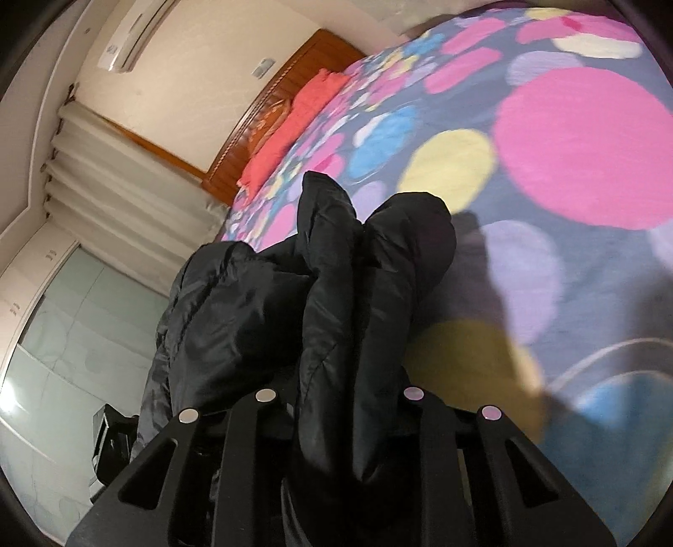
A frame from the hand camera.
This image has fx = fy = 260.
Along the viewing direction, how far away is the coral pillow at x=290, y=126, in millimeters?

1115 millimeters

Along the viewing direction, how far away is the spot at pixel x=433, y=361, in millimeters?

130 millimeters

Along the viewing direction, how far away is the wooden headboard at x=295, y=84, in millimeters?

1266 millimeters

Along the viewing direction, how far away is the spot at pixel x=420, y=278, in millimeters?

116 millimeters

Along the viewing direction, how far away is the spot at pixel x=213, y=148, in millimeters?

1535 millimeters

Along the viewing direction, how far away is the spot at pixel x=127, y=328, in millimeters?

1765 millimeters

